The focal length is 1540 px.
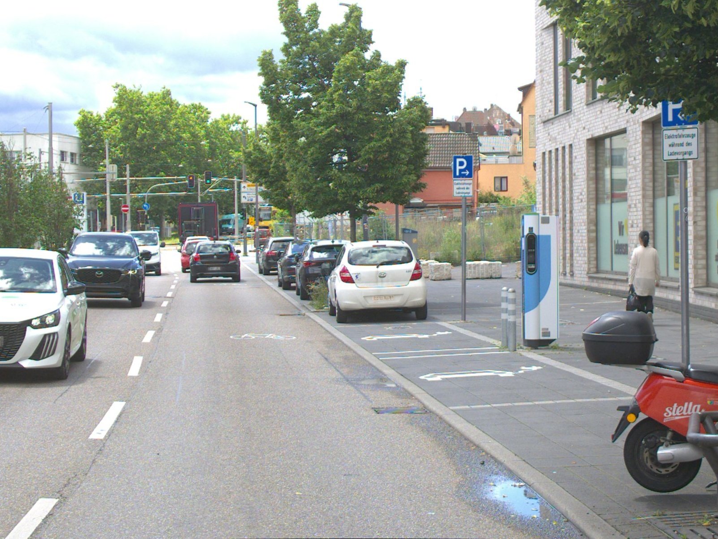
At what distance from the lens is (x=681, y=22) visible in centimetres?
720

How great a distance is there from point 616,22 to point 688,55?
38 centimetres

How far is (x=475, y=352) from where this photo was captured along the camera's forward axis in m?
20.6

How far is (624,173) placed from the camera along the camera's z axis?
35.3m

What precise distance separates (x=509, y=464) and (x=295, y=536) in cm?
304

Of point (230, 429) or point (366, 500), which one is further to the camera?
point (230, 429)

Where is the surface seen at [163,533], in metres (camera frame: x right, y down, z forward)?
(-1.07, 1.43, 8.38)

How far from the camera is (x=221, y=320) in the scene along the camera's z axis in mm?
29187

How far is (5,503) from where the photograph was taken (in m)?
9.23

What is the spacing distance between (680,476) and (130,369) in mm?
10820

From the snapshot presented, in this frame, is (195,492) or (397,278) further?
(397,278)

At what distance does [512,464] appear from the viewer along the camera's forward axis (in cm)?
1103

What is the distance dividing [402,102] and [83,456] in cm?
2157

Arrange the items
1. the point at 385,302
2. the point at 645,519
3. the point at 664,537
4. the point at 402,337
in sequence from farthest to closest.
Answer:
the point at 385,302, the point at 402,337, the point at 645,519, the point at 664,537

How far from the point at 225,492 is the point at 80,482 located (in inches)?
41.2

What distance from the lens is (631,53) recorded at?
7.80 metres

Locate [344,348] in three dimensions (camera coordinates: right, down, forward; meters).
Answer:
(-0.21, 1.15, 22.53)

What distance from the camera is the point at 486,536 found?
845cm

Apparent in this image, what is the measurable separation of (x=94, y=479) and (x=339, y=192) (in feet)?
75.3

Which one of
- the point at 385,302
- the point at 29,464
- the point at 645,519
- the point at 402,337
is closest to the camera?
the point at 645,519

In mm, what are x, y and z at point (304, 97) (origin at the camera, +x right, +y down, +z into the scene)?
(-1209, -3800, 34240)

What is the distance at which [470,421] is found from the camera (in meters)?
13.5
